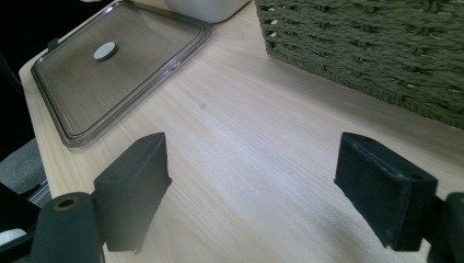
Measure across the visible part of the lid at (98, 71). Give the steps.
Physical size ≈ 20.3 cm
Opposite edges: (50, 111), (171, 13)
Apparent size = √((171 − 50)² + (111 − 13)²) = 156 px
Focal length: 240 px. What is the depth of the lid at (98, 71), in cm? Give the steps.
Distance from the camera = focal length × physical size ÷ apparent size = 240 × 20.3 ÷ 156 = 31.2 cm
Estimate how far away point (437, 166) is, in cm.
12.7
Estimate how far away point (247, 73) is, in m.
0.218
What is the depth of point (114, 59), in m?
0.320
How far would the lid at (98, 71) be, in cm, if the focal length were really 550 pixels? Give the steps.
Distance from the camera = focal length × physical size ÷ apparent size = 550 × 20.3 ÷ 156 = 71.6 cm
